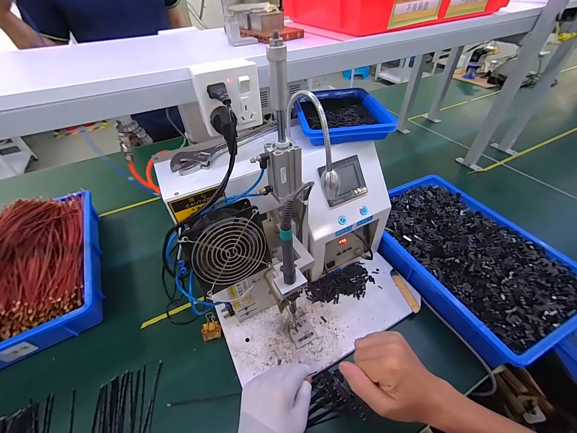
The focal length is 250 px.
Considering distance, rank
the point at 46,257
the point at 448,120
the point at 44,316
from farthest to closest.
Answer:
the point at 448,120
the point at 46,257
the point at 44,316

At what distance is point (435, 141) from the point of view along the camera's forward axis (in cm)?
106.4

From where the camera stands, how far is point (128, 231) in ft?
2.399

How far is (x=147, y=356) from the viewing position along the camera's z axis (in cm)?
48.9

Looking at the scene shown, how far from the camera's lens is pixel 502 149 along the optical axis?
96.4 centimetres

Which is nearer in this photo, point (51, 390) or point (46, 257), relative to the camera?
point (51, 390)

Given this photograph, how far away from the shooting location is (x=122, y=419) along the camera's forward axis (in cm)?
41.5

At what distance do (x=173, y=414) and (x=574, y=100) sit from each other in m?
2.533

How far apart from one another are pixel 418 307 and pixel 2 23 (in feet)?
4.314

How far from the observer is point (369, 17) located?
0.425 m

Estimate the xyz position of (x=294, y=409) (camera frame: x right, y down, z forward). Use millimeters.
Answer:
(8, 268, 350)

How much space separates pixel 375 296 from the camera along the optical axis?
53.9 centimetres

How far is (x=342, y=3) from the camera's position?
17.16 inches

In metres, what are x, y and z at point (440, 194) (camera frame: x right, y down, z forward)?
(0.406, -0.058, 0.675)

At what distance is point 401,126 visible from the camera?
112.1 cm

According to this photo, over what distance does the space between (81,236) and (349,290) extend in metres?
0.657

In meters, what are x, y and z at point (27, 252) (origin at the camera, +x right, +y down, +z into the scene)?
(-0.557, 0.076, 0.538)

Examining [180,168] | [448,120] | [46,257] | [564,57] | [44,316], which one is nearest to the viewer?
[180,168]

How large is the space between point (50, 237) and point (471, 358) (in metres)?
0.916

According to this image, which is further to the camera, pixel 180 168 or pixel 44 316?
pixel 44 316

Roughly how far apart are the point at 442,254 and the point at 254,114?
494 mm

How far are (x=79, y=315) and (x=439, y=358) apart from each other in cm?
70.3
